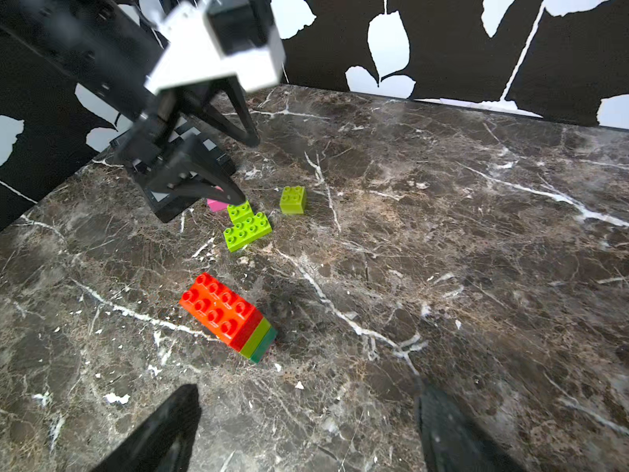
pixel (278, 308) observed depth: 30.2 cm
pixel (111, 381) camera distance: 28.7 cm
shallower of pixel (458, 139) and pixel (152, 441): pixel (152, 441)
